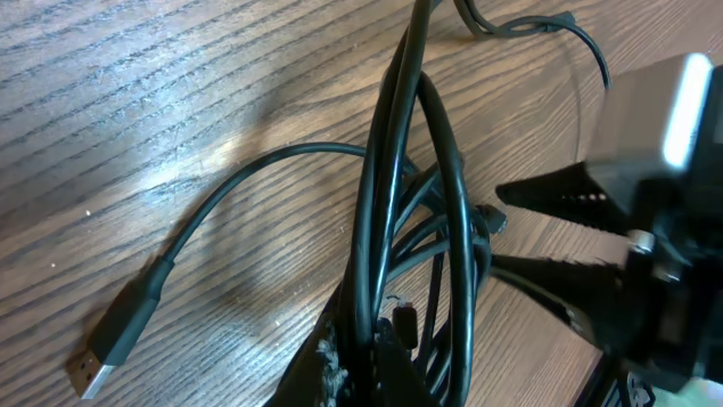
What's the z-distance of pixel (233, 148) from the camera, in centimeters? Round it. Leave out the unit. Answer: 15
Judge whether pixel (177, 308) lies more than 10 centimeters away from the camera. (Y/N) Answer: Y
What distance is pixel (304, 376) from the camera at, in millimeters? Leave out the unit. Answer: 63
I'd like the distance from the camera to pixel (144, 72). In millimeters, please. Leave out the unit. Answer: 133
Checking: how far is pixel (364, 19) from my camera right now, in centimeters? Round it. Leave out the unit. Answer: 19
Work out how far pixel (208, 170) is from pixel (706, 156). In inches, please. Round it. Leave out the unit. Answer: 6
